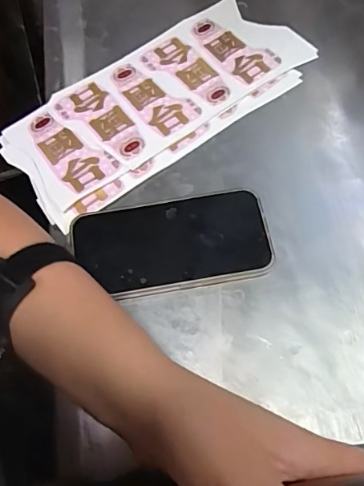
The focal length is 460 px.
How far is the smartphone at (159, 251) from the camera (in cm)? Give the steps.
Edge pixels: (76, 260), (267, 228)
Real size across the view ~ 15.6 cm
Size in pixels = sqrt((267 - 76)**2 + (260 - 228)**2) = 194 px
Distance = focal length * real size / size in pixels = 460 * 15.6 / 194 = 37.0 cm
